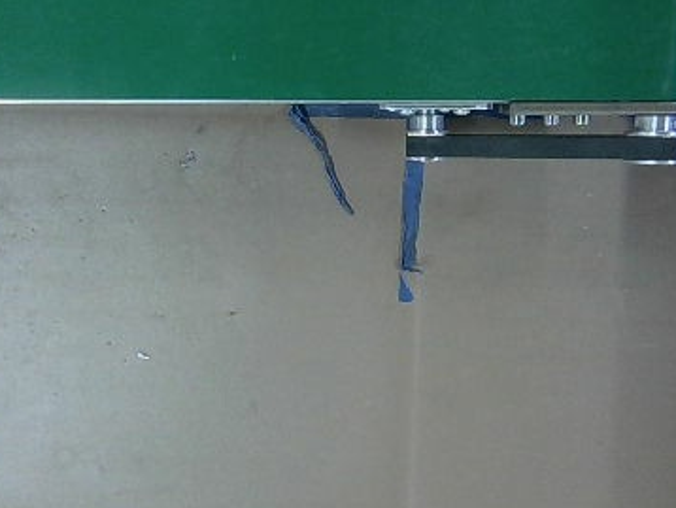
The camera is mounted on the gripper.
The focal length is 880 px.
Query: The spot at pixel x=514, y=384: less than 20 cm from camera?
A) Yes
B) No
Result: B
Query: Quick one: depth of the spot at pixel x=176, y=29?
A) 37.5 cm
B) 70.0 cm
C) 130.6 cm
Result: A
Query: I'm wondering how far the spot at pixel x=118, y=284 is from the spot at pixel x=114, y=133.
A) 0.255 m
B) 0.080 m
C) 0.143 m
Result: B
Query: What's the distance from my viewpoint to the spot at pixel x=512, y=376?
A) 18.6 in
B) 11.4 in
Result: A
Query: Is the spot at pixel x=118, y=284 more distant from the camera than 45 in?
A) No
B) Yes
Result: A
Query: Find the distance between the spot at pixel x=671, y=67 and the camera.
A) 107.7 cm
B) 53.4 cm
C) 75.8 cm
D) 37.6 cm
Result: D
